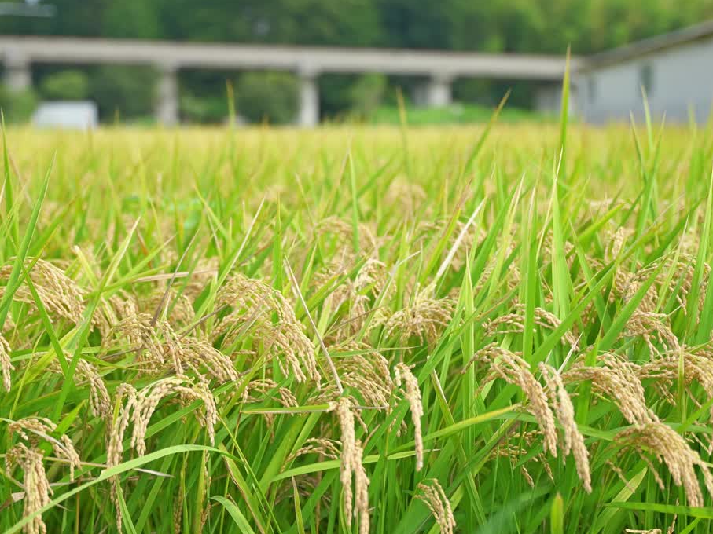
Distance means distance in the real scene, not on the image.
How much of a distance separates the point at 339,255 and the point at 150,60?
47.0 meters

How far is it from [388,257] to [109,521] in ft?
2.44

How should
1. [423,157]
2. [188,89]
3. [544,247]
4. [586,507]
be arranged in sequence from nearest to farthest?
1. [586,507]
2. [544,247]
3. [423,157]
4. [188,89]

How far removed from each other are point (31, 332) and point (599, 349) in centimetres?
98

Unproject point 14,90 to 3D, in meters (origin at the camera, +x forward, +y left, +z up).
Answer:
(33.88, 14.26, 7.36)

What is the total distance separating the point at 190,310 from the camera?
139 centimetres

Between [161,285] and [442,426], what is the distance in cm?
70

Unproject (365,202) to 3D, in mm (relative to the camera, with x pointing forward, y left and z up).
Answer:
(2555, -30, 204)

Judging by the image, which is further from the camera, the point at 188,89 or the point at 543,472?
the point at 188,89

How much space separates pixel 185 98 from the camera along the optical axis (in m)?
54.9

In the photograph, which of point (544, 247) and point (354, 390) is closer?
point (354, 390)

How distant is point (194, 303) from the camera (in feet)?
5.00

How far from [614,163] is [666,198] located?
1.10m

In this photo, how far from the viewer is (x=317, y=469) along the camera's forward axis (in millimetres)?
1108

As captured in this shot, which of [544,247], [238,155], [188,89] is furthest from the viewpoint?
[188,89]

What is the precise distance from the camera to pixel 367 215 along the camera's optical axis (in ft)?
7.57

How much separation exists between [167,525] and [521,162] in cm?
192

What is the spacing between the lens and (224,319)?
4.37ft

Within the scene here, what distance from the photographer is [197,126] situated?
943 centimetres

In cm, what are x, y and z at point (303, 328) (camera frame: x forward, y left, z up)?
(125, 8, -10)

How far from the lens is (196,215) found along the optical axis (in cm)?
252

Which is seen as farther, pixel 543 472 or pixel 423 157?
pixel 423 157

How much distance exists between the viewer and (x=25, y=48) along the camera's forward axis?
44.0 m
